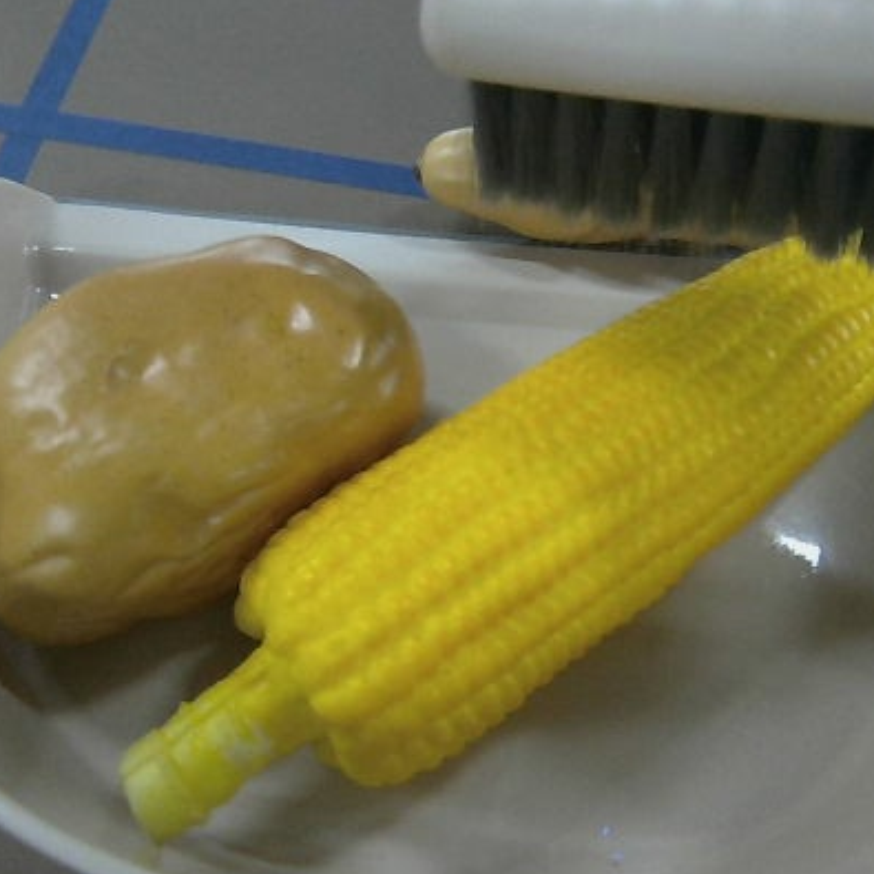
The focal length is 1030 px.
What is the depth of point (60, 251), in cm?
24.9
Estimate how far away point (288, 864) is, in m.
0.187
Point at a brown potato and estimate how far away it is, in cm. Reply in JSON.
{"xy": [189, 397], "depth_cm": 17.7}
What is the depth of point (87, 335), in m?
0.184
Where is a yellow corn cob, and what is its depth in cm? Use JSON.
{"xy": [443, 583], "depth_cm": 16.6}
